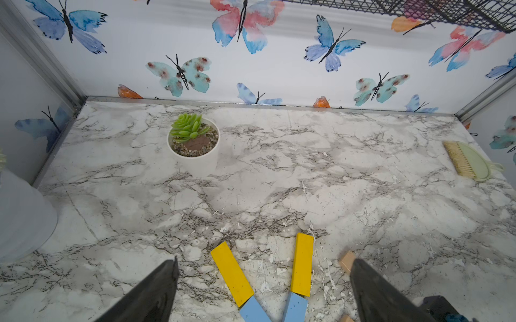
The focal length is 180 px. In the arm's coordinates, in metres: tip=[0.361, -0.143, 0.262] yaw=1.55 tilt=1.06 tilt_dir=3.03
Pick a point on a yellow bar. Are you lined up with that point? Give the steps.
Yellow bar: at (233, 276)
Spot straight below the gripper: (237, 283)
Gap right in the image ≈ -0.006 m
Gap up in the image ≈ 0.008 m
Image right, in the arm's axes = (cos(yaw), sin(yaw)) = (cos(1.55), sin(1.55)) = (0.021, 1.000)
Image up, in the arm's axes = (-sin(yaw), cos(yaw)) = (-1.000, 0.021)
Move = gap right × image right + gap up × image up = -0.006 × (0.021, 1.000) + 0.008 × (-1.000, 0.021) = (-0.008, -0.006) m
New position = tip + move = (0.361, -0.143) + (-0.008, -0.006) = (0.353, -0.149) m
Distance to move = √((-0.008)² + (-0.006)²) = 0.010 m
Lined up (within 0.02 m)? 0.010 < 0.02, so yes
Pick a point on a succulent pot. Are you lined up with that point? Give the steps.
Succulent pot: at (201, 164)
Spot straight below the gripper: (237, 283)
Gap right in the image ≈ -0.081 m
Gap up in the image ≈ 0.174 m
Image right, in the arm's axes = (cos(yaw), sin(yaw)) = (cos(1.55), sin(1.55)) = (0.021, 1.000)
Image up, in the arm's axes = (-sin(yaw), cos(yaw)) = (-1.000, 0.021)
Move = gap right × image right + gap up × image up = -0.081 × (0.021, 1.000) + 0.174 × (-1.000, 0.021) = (-0.176, -0.077) m
New position = tip + move = (0.361, -0.143) + (-0.176, -0.077) = (0.185, -0.220) m
Distance to move = √((-0.176)² + (-0.077)²) = 0.192 m
Lined up (within 0.02 m)? 0.192 ≥ 0.02, so no
